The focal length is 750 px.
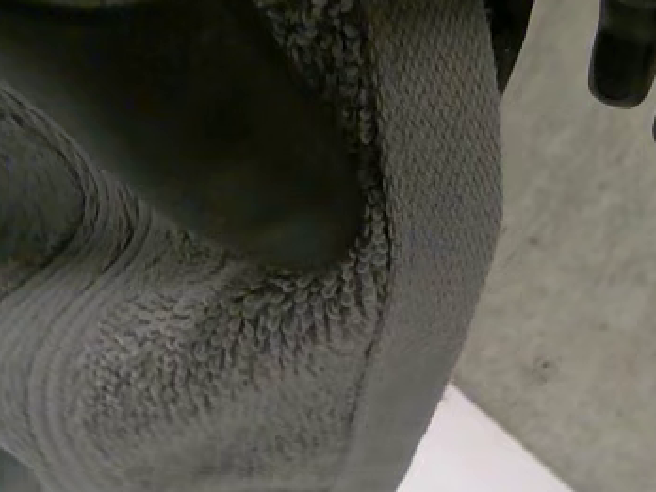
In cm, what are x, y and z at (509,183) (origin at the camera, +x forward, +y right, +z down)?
(72.2, 17.8, -6.0)

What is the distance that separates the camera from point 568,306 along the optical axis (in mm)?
674

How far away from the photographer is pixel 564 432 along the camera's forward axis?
2.185ft

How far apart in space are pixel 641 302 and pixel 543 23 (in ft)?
0.92

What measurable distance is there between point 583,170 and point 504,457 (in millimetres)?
273

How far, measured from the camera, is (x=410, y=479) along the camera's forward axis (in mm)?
554

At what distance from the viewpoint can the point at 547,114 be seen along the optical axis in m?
0.70

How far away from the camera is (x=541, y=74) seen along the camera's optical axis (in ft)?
2.32

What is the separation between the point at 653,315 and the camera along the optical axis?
62.4cm

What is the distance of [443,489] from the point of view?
56.4cm

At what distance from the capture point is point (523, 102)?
2.355 ft

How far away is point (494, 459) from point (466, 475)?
5.8 centimetres

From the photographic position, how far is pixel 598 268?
2.159 feet

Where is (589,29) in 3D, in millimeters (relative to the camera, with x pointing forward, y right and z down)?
(681, 240, -199)

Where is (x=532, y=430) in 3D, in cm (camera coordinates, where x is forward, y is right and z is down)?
(68.6, 19.6, 17.7)
